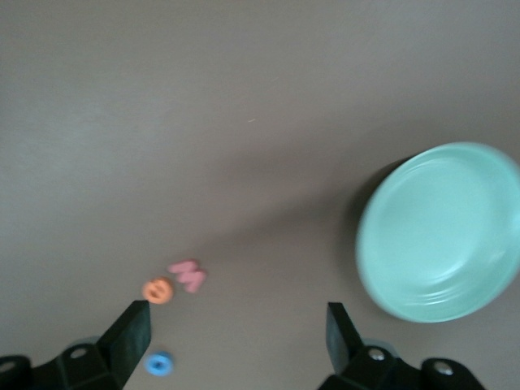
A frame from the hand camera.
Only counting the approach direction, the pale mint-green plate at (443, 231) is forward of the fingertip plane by one hundred eighty-seven millimetres.
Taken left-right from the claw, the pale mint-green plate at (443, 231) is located two hundred seventeen millimetres to the right.
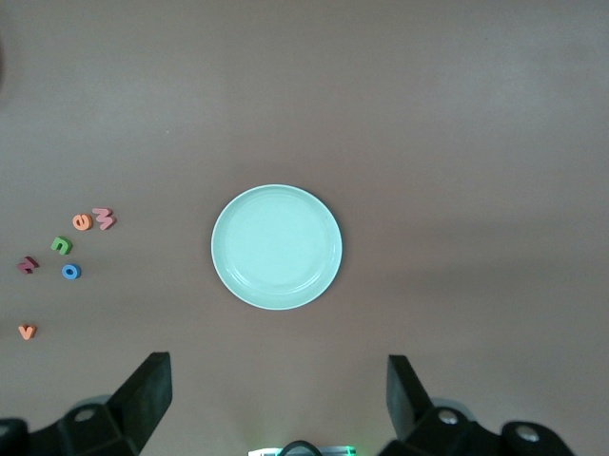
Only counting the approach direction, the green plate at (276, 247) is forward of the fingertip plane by four hundred eighteen millimetres.
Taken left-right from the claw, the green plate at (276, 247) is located thirty-three millimetres to the left.
